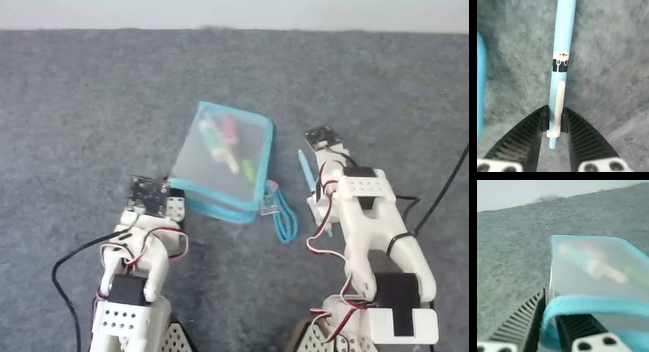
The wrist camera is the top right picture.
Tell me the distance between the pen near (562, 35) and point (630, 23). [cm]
4.7

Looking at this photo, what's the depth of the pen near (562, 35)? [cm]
10.1

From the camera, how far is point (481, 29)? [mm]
110

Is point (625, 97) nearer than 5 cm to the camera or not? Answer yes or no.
no

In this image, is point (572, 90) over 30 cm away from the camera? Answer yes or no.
no

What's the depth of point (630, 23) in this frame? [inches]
4.2

